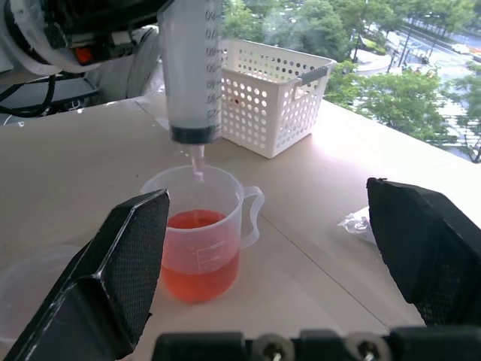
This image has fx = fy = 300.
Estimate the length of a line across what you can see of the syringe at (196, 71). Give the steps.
Real span ≈ 3.4 cm
Edge pixels: (164, 72), (220, 71)
Span in the image = √((220 − 164)² + (72 − 71)²) = 56 px
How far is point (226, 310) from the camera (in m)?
0.283
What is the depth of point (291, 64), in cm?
55.7
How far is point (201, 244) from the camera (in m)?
0.233
